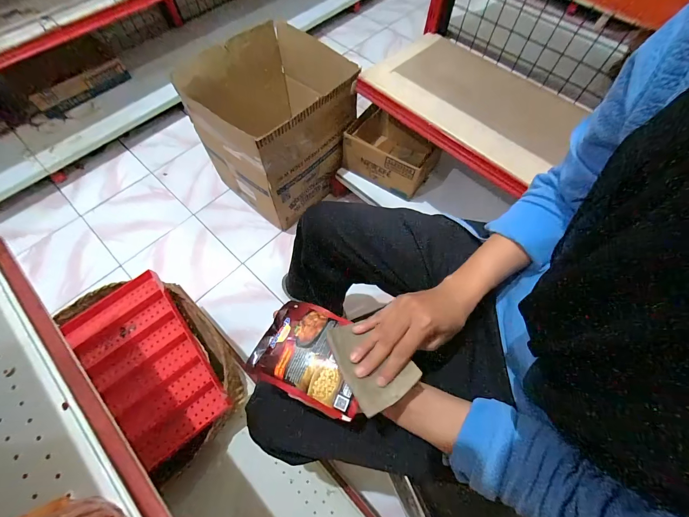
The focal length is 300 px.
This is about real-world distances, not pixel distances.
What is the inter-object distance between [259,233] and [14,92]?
1.04 meters

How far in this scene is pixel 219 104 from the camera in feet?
3.62

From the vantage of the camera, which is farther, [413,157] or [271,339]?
[413,157]

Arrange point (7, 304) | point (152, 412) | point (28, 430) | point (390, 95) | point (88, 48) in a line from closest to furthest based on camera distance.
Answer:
1. point (28, 430)
2. point (7, 304)
3. point (152, 412)
4. point (390, 95)
5. point (88, 48)

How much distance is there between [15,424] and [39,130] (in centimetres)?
139.9

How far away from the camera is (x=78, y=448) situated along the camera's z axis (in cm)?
33.1

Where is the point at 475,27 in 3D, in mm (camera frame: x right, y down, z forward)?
(393, -695, 908)

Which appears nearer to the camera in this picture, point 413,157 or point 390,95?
point 390,95

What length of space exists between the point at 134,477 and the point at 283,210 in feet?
2.63

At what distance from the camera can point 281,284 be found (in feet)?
3.28

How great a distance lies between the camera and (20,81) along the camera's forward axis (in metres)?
1.12

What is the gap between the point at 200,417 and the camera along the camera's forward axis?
0.61 metres

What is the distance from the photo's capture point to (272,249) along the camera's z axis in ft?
3.52

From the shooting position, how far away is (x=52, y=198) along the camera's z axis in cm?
116.0

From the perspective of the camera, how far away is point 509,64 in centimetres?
90.0

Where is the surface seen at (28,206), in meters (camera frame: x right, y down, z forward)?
(-1.176, -0.194, 1.123)

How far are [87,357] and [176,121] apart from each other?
1.08 meters

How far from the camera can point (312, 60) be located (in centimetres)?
106.2

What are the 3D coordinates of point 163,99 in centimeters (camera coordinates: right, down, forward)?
(-74.0, -64.7, 123.2)

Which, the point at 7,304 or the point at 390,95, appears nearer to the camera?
the point at 7,304

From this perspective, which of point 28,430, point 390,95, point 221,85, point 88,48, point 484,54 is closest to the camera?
point 28,430

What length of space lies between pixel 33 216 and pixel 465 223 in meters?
1.49

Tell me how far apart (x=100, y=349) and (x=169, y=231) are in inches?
20.30
